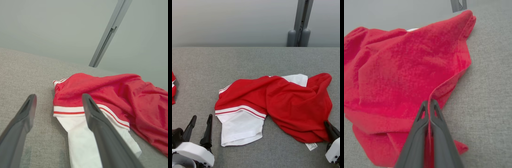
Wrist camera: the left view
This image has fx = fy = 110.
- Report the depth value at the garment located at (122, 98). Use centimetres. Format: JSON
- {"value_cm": 24.6}
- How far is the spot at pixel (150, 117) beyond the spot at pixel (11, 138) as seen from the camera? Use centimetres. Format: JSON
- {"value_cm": 17.9}
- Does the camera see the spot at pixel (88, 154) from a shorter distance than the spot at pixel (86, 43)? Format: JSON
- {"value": true}
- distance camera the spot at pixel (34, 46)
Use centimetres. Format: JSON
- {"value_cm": 58.7}
